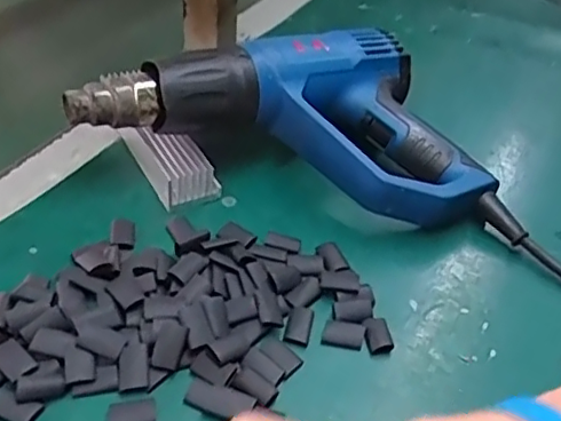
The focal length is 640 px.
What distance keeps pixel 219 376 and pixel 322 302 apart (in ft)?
0.280

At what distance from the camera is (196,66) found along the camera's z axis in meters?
0.458

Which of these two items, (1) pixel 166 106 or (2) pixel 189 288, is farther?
(1) pixel 166 106

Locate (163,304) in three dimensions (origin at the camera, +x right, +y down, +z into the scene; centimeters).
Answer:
(-7.0, 5.7, 38.6)

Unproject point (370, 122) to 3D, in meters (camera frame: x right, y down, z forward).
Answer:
(0.071, -0.069, 0.506)

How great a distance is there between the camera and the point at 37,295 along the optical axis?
387 mm

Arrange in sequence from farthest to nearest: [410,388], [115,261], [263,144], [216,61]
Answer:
[263,144], [216,61], [115,261], [410,388]

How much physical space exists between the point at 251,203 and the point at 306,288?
10.1cm

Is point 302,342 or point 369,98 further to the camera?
point 369,98

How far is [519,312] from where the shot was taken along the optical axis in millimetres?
423

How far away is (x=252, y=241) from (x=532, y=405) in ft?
0.765

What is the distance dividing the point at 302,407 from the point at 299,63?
260mm

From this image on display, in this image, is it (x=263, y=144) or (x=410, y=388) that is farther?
(x=263, y=144)

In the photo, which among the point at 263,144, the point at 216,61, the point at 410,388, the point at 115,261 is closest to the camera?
the point at 410,388

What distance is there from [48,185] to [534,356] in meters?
0.353

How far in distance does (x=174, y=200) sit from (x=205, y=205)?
23mm

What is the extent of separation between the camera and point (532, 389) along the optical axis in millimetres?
380

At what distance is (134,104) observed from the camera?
0.441 meters

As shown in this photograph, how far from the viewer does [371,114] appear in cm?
50.4

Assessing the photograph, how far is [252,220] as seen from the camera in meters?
0.464

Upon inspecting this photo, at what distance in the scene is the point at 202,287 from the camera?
0.394 metres

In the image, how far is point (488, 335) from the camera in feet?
1.325

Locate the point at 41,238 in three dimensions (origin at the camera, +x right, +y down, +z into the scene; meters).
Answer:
(-0.161, 0.019, 0.432)
